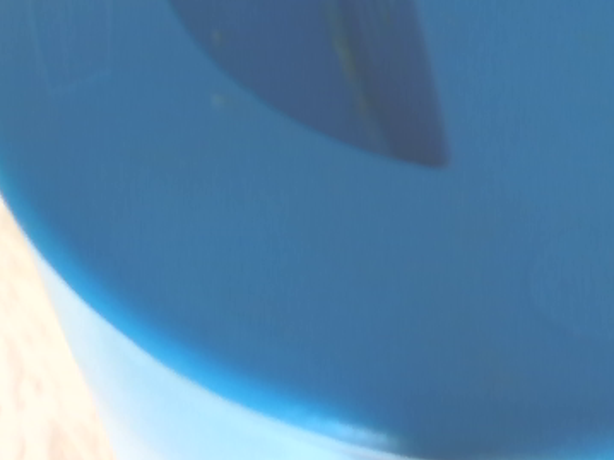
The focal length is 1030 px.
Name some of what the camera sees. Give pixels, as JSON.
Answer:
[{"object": "lid", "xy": [407, 125]}]

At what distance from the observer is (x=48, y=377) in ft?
1.520

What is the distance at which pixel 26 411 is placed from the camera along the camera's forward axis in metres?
0.471

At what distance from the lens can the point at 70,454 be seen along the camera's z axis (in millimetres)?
495

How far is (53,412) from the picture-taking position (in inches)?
18.77
